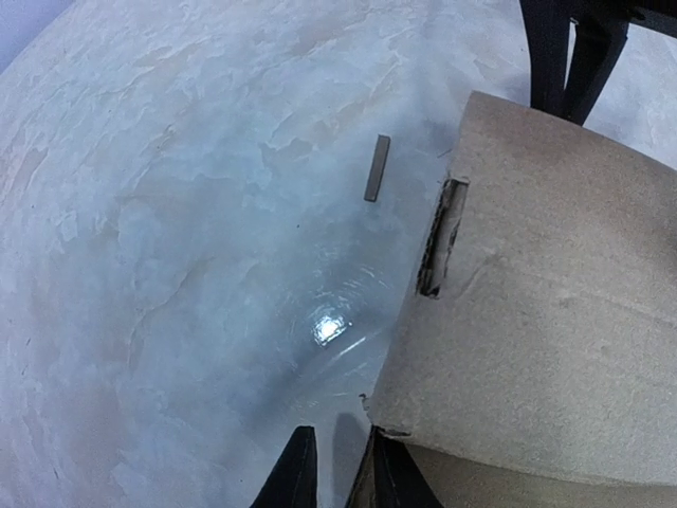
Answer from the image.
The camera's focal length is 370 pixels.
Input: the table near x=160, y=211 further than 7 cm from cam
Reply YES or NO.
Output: YES
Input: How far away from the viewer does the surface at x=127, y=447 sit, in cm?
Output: About 13.1 cm
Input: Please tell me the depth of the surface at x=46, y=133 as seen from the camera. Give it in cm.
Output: About 19.0 cm
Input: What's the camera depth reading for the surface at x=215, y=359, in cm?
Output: About 13.7 cm
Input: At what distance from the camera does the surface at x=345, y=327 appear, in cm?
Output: About 13.4 cm
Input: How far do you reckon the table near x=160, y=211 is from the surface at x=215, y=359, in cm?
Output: About 7.2 cm
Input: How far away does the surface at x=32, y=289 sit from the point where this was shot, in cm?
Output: About 15.9 cm
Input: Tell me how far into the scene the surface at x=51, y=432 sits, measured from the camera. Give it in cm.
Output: About 13.7 cm
